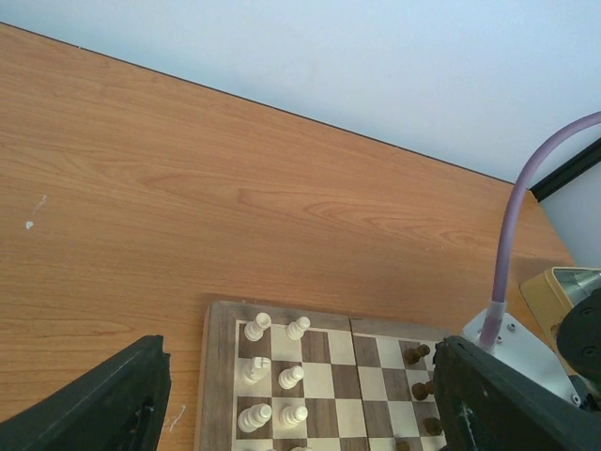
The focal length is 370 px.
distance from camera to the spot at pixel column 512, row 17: 0.530 meters.
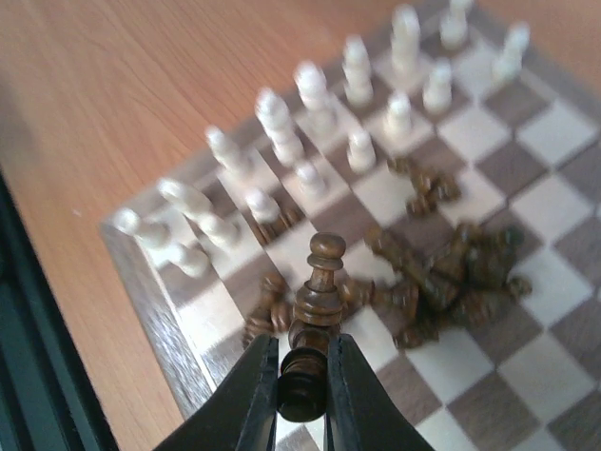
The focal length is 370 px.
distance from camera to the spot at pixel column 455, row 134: 0.216 meters.
